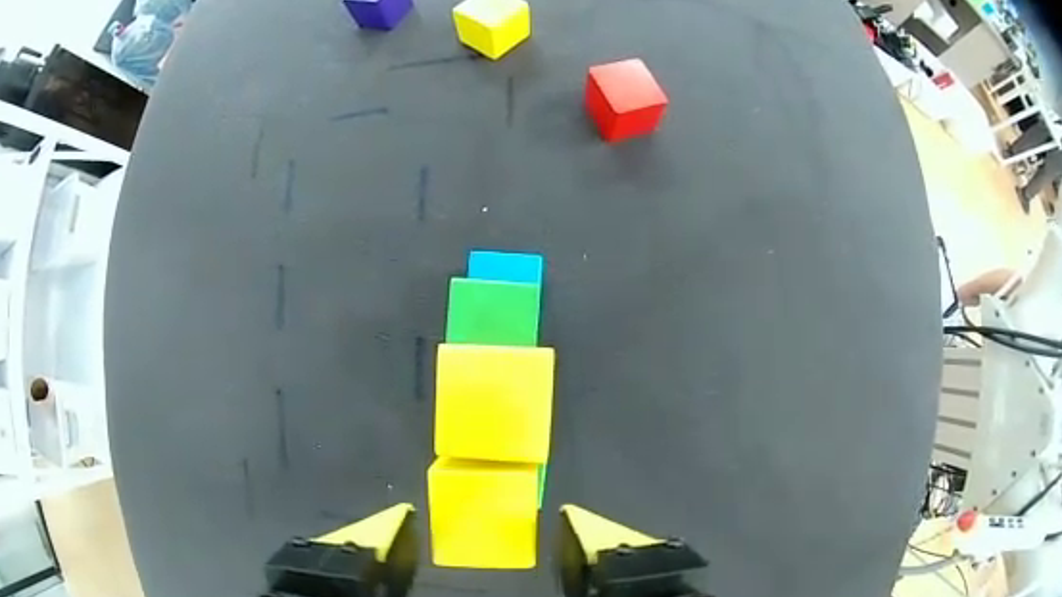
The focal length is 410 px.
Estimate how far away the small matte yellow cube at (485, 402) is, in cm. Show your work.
True size ≈ 3.0 cm
Edges: (436, 400), (552, 406)
Size in pixels = √((552 - 436)² + (406 - 400)²) = 116 px
Depth = focal length · true size / size in pixels = 410 · 3.0 / 116 = 10.6 cm
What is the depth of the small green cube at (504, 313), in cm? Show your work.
True size ≈ 3.0 cm
Edges: (449, 310), (539, 315)
Size in pixels = √((539 - 449)² + (315 - 310)²) = 90 px
Depth = focal length · true size / size in pixels = 410 · 3.0 / 90 = 13.7 cm
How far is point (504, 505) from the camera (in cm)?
10.2
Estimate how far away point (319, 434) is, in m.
0.20
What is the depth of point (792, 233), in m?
0.17
